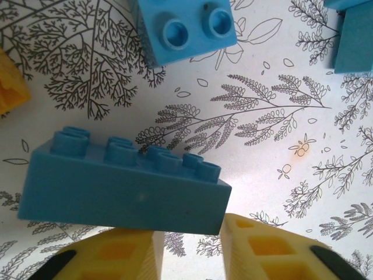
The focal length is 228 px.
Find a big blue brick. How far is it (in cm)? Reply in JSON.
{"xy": [123, 187], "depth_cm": 6.8}
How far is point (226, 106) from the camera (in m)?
0.11
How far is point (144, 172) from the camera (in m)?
0.07
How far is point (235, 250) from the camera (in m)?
0.07
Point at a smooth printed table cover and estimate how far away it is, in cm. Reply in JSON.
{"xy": [263, 117], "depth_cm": 11.7}
